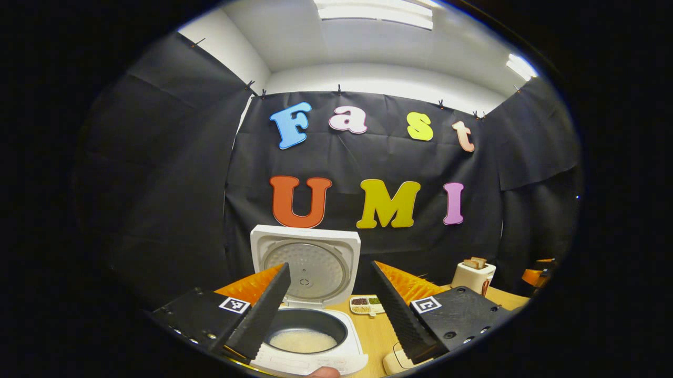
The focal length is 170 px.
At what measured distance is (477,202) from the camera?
73.9 cm

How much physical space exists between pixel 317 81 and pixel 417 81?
900 mm

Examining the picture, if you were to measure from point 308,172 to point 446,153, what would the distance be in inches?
30.98

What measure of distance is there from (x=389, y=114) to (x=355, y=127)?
23.9 centimetres

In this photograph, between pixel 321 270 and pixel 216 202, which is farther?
pixel 216 202

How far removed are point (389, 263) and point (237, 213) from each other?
834mm

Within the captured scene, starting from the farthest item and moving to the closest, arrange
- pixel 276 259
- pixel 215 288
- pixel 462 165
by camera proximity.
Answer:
1. pixel 462 165
2. pixel 215 288
3. pixel 276 259

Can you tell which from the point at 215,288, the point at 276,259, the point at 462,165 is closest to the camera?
the point at 276,259

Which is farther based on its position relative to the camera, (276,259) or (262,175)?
(262,175)

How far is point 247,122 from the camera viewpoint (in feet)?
2.771

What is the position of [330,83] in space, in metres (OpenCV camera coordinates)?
(-0.048, -1.099, 1.226)

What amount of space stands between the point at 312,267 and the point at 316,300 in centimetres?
12.1

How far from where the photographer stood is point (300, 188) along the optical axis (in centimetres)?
80.0

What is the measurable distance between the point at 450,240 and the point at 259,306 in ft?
3.295

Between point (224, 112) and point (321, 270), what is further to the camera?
point (224, 112)

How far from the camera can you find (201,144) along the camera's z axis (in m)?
0.574

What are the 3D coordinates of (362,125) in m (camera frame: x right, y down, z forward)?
(0.145, -0.406, 0.858)

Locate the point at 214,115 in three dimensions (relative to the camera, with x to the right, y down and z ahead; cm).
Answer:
(-62.2, -43.5, 60.9)

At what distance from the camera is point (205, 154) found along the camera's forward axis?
24.10 inches

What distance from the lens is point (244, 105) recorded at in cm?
79.8

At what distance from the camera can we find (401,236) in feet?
2.558

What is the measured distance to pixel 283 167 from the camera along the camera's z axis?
81.6 cm

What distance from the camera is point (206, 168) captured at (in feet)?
2.063
